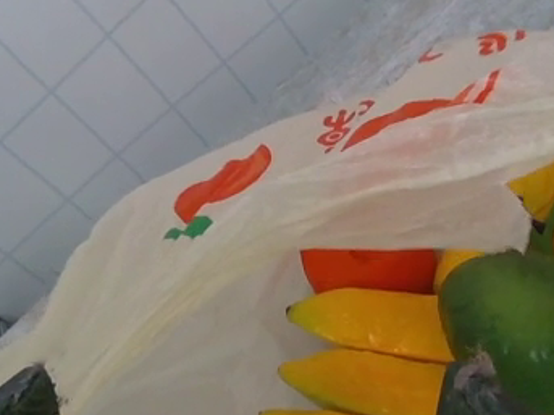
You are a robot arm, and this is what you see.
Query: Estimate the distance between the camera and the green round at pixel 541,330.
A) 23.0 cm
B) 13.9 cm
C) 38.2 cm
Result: A
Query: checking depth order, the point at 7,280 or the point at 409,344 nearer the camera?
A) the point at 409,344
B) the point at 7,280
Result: A
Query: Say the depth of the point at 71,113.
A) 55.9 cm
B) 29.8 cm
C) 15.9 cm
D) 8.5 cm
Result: A
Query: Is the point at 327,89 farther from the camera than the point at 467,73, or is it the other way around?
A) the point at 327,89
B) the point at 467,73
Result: A
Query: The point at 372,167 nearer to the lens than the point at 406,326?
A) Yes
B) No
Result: A
